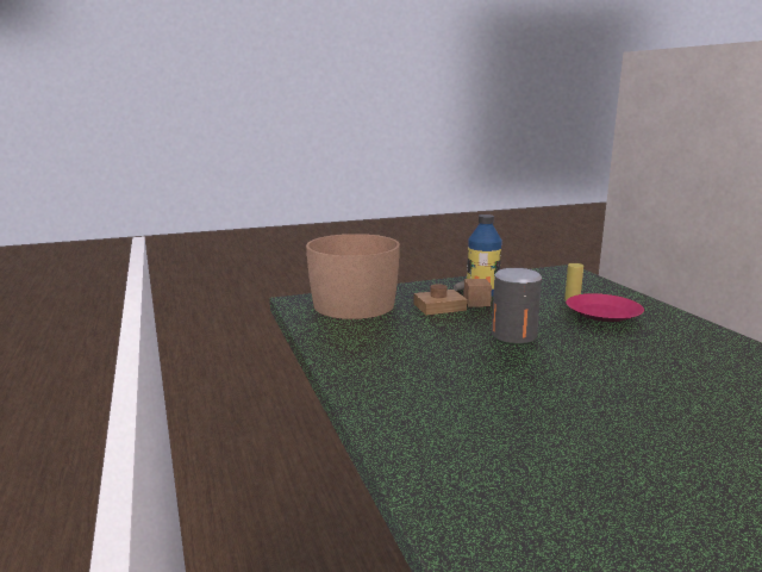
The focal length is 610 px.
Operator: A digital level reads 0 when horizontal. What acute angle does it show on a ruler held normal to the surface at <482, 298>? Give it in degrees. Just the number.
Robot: 0
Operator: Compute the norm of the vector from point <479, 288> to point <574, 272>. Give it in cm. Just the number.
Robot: 18.8
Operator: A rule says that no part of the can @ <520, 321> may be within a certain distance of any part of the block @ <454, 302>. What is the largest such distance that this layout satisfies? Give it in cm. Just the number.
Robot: 10.6
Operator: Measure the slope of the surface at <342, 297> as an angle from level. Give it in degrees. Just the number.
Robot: 84
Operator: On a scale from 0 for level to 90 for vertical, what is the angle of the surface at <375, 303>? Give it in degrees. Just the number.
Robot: 83
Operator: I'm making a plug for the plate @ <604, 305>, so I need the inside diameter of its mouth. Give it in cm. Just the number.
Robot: 13.0
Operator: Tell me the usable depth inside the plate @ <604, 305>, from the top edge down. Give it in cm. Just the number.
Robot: 1.4
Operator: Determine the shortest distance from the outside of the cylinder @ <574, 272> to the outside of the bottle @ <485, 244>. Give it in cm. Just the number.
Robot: 12.8
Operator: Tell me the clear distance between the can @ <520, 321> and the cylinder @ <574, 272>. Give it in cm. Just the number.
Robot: 19.2
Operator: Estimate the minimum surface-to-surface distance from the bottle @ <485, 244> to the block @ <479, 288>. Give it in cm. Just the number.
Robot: 1.6
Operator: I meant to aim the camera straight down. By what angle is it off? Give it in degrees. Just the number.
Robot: 72
